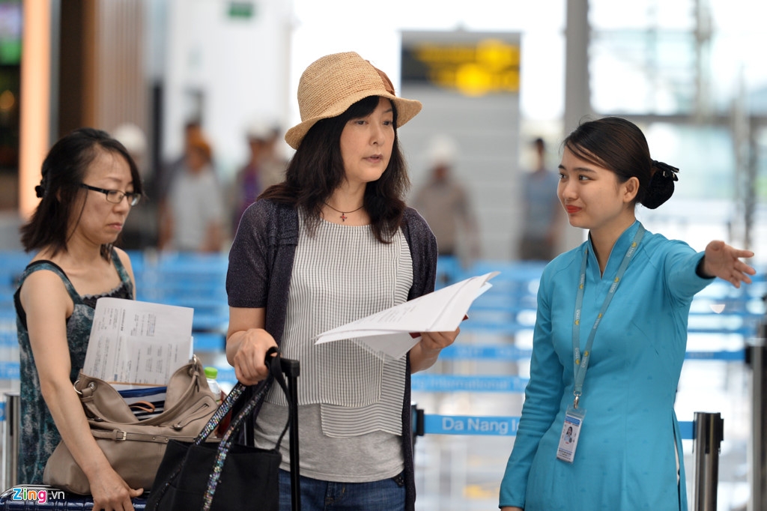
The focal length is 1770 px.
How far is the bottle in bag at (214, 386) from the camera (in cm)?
493.6
